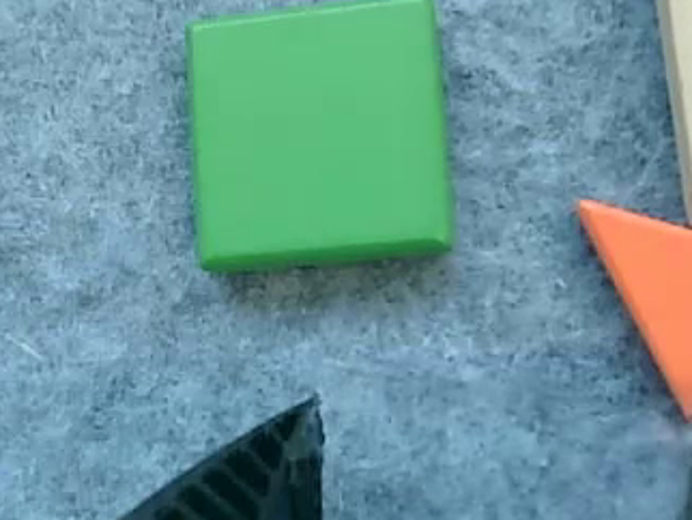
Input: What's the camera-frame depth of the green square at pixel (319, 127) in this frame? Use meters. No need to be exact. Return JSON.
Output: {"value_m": 0.13}
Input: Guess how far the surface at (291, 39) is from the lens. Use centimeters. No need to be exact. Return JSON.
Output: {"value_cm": 13}
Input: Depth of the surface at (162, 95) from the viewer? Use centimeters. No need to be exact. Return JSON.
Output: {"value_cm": 14}
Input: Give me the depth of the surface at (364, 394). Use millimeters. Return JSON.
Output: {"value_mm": 134}
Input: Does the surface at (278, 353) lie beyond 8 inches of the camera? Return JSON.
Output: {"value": false}
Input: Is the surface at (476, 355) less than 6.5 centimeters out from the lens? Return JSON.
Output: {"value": false}
